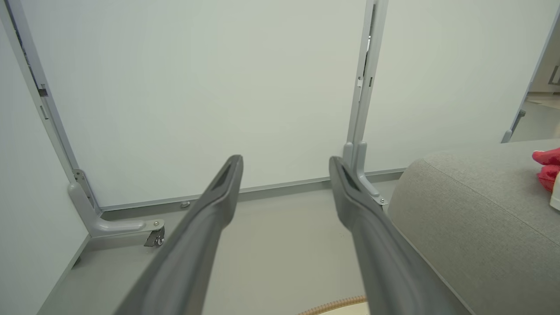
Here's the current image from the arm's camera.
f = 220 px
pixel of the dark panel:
Not in this picture.
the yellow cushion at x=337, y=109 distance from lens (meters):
Can't see any yellow cushion.
